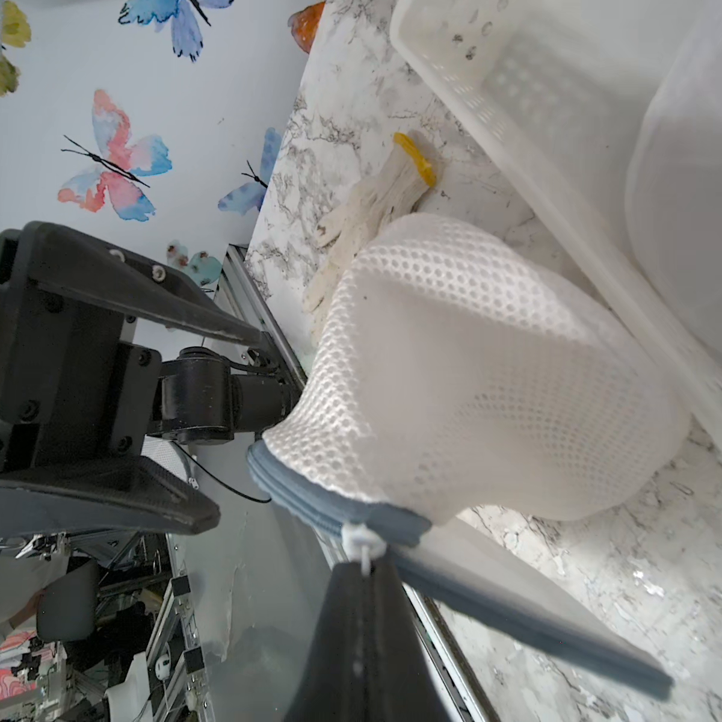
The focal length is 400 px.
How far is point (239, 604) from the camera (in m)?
0.564
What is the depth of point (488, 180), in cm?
29.1
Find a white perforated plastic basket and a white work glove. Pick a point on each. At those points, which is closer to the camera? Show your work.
White perforated plastic basket: at (548, 73), depth ≈ 25.5 cm
White work glove: at (383, 197), depth ≈ 36.4 cm
Compare the depths: 25.5 < 36.4
Closer: white perforated plastic basket
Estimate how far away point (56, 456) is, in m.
0.159
